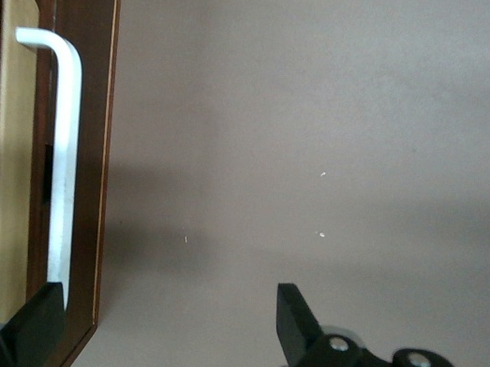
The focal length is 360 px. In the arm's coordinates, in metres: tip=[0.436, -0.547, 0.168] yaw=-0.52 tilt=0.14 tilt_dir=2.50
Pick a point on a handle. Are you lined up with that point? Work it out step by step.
Handle: at (41, 38)
Where the gripper would land: (207, 218)
Gap right in the image ~ -0.068 m
Gap up in the image ~ 0.127 m
Image right, in the arm's axes = (cos(yaw), sin(yaw)) = (cos(-0.52), sin(-0.52)) = (0.868, -0.497)
Image up, in the arm's axes = (-sin(yaw), cos(yaw)) = (0.497, 0.868)
Move = gap right * image right + gap up * image up = -0.068 * (0.868, -0.497) + 0.127 * (0.497, 0.868) = (0.004, 0.144) m
Goal = tip + move = (0.436, -0.547) + (0.004, 0.144) = (0.440, -0.403) m
Length of the move = sqrt(0.004**2 + 0.144**2) = 0.144 m
Lined up (within 0.02 m)? 0.144 >= 0.02, so no
